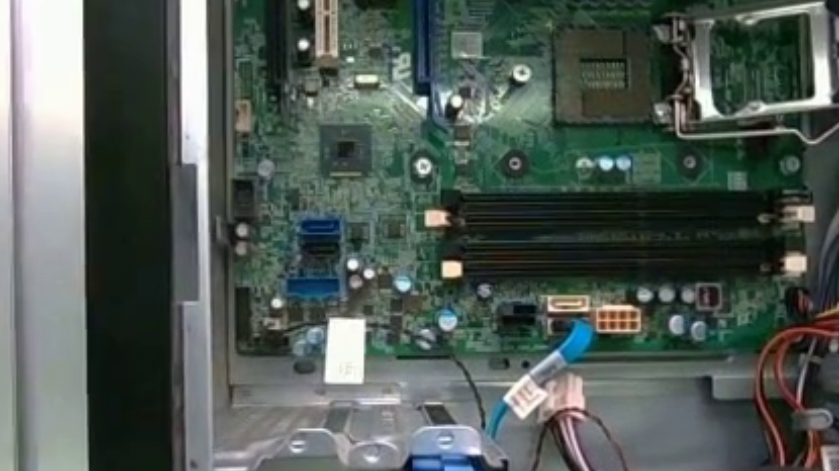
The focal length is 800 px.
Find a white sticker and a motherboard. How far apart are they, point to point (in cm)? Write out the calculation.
White sticker: at (344, 342), depth ≈ 28.2 cm
Motherboard: at (461, 166), depth ≈ 34.1 cm
Difference in the image plane ≈ 8.6 cm
Depth difference = 34.1 - 28.2 = 5.9 cm
Distance = sqrt(difference in the image plane^2 + depth difference^2) = sqrt(8.6^2 + 5.9^2) = 10.4 cm
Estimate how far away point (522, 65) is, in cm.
34.2
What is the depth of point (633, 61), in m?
0.342
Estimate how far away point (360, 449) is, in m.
0.197
